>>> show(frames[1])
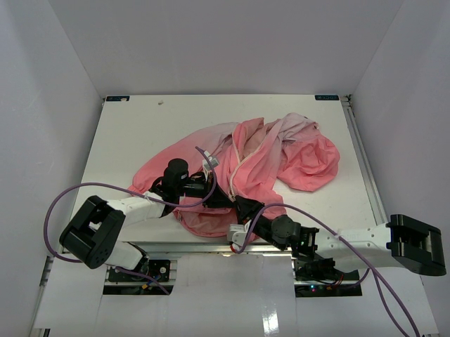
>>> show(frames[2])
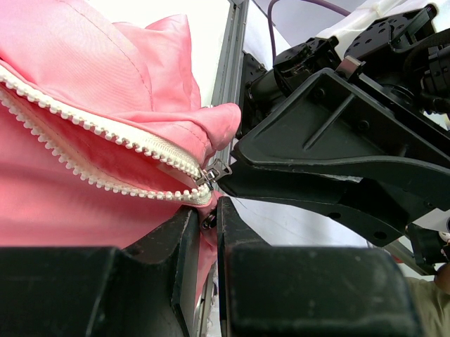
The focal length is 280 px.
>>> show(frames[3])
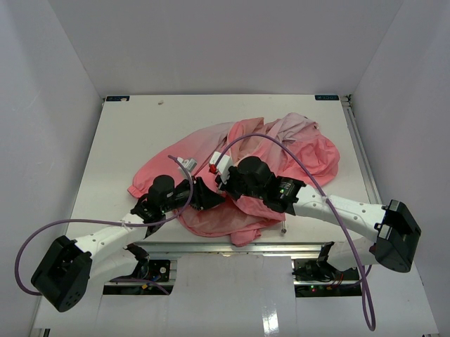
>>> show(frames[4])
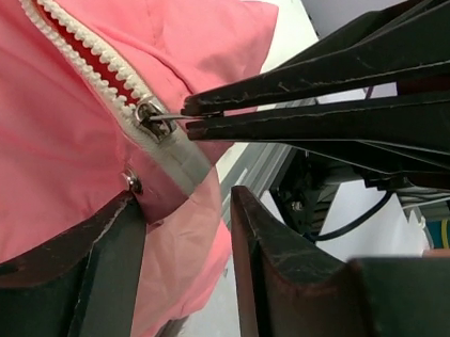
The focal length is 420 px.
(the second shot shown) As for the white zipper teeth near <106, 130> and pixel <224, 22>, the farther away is pixel <224, 22>.
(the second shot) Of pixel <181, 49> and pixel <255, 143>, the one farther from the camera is pixel <181, 49>.
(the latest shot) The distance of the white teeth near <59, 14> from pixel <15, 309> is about 10.6 cm.
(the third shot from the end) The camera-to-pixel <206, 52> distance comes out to 43.3 cm.
